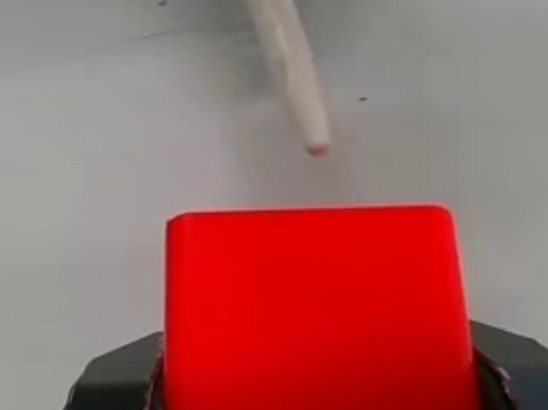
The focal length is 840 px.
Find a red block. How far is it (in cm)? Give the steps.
Position in the image: (319, 349)
Edge pixels: (166, 369), (472, 357)
Apparent size = sqrt((472 - 166)^2 + (369 - 357)^2) = 306 px
Physical size ≈ 2.8 cm
Depth = focal length * physical size / apparent size = 840 * 2.8 / 306 = 7.7 cm
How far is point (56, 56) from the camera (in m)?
0.130
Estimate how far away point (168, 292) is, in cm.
8.0
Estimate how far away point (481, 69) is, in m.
0.129
